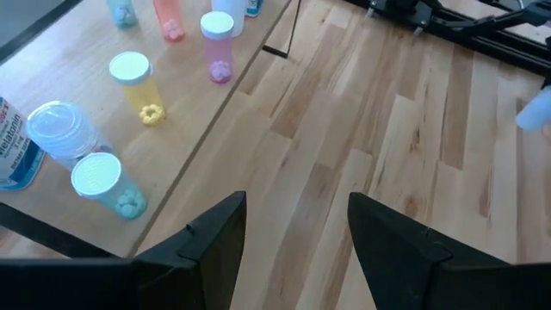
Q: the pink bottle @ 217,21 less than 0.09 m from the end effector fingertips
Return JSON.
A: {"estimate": false}
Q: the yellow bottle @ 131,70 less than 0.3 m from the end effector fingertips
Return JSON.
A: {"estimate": true}
